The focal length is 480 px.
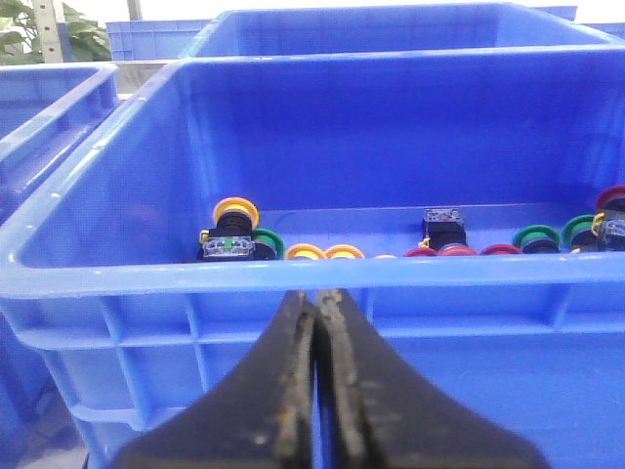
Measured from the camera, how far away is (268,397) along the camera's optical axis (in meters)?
0.069

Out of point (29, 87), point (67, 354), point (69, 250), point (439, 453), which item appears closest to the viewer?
point (439, 453)

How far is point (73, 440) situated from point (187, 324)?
0.163 m

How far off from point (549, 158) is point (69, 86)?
461 mm

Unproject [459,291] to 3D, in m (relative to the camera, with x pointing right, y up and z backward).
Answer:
(0.052, -0.028, -0.171)

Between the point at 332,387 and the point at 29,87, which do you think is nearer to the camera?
the point at 332,387

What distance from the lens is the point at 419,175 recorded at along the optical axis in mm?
490

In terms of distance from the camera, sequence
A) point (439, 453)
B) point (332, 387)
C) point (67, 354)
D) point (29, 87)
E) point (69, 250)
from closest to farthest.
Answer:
point (439, 453)
point (332, 387)
point (67, 354)
point (69, 250)
point (29, 87)

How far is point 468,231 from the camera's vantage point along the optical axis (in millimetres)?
473

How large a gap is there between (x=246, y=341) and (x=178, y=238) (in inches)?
9.12

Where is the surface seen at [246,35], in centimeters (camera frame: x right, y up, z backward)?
(-10.0, 26.5, -72.0)

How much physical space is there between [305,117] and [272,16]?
0.329 metres

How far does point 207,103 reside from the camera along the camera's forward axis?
17.37 inches

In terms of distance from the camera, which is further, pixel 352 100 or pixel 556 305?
pixel 352 100

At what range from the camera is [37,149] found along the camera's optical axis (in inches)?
11.81

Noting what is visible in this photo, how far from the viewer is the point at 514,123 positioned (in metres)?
0.464

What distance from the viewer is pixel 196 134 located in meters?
0.446

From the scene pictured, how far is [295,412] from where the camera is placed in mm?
66

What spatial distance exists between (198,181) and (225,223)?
8.8 centimetres

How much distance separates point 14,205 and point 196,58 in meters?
0.219

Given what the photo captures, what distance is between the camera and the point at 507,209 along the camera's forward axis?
503mm

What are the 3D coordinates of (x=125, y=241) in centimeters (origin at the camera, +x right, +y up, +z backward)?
(-11.3, -1.7, -28.8)

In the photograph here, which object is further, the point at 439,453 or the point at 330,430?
the point at 330,430
